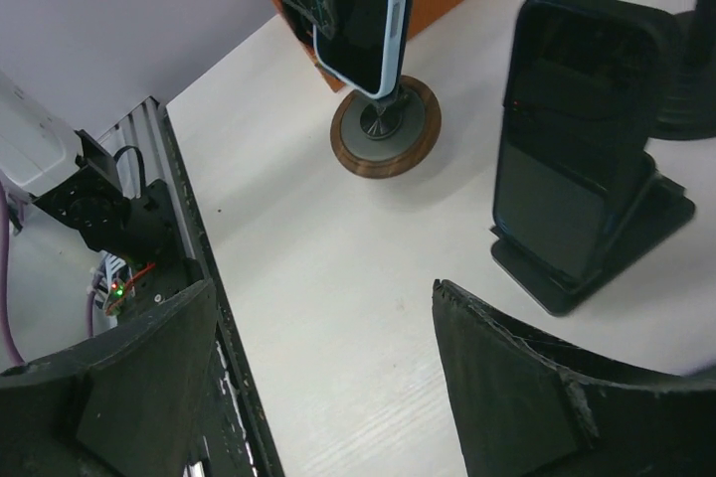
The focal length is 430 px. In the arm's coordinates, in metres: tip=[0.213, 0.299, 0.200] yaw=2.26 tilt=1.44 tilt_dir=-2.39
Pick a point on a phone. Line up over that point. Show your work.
Phone: pixel (360, 34)
Going straight down, the gripper lands at: (444, 390)
Gap right in the picture ≈ 0.009 m, ignoring height (the point only appears left of the landing spot because of the viewpoint)
Gap up in the picture ≈ 0.182 m
Picture right, in the arm's axes = (cos(yaw), sin(yaw)) = (cos(2.26), sin(2.26)) = (-0.636, 0.772)
Picture up, in the arm's axes = (-sin(yaw), cos(yaw)) = (-0.772, -0.636)
Move = gap right * picture right + gap up * picture up = 0.009 * (-0.636, 0.772) + 0.182 * (-0.772, -0.636) = (-0.146, -0.109) m
Target = tip + move = (0.213, 0.299) + (-0.146, -0.109) = (0.067, 0.190) m
Length of the move = sqrt((-0.146)^2 + (-0.109)^2) = 0.182 m
Lined up already (within 0.02 m)? 0.182 >= 0.02, so no
